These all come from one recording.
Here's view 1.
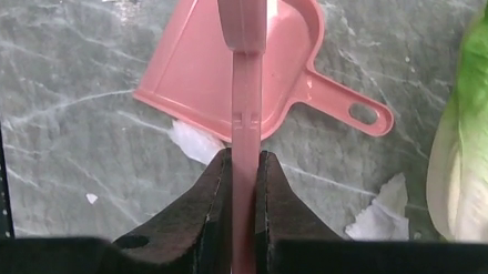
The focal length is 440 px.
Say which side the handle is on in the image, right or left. right
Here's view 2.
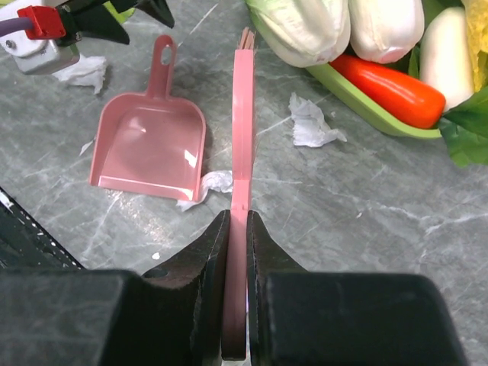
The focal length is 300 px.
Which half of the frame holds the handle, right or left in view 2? left
